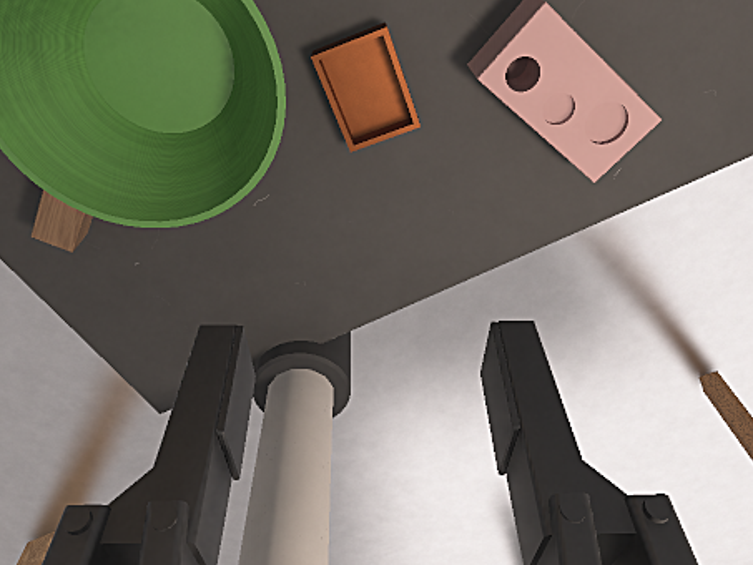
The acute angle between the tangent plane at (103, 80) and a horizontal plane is 1 degree.
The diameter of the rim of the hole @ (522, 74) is 0.02 m.
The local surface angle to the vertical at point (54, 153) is 27 degrees.
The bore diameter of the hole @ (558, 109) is 0.02 m.
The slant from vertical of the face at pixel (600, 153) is 90 degrees.
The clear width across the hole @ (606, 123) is 0.03 m.
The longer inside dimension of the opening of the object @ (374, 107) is 0.06 m.
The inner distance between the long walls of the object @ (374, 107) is 0.04 m.
